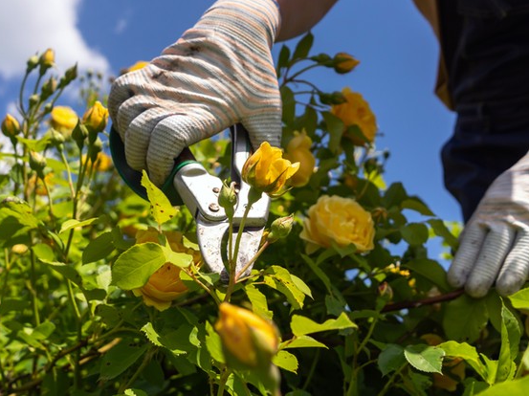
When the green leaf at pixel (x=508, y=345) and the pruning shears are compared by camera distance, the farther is the pruning shears.
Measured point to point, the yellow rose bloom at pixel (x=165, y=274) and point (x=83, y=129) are 230 millimeters apart.
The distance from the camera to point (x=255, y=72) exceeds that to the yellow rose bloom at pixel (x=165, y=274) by 219 millimeters.
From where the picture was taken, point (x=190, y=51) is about 1053 millimeters away.
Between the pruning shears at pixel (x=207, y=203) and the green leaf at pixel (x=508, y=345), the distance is 293 millimeters.
